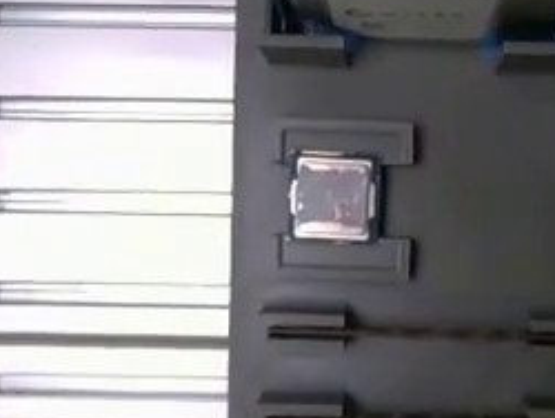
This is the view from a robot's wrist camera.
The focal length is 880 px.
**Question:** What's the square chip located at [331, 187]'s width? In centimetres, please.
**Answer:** 3.5

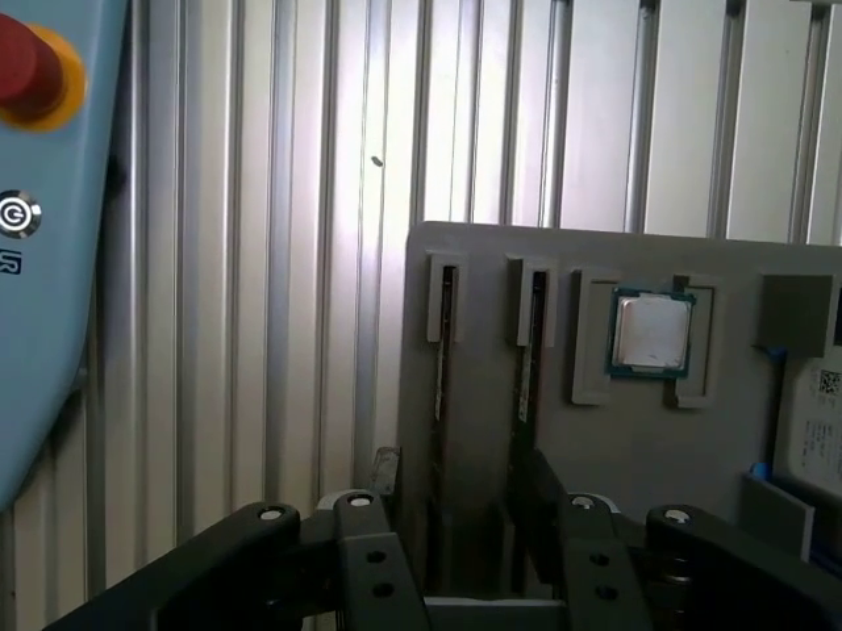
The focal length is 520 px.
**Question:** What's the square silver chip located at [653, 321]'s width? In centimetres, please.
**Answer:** 3.2

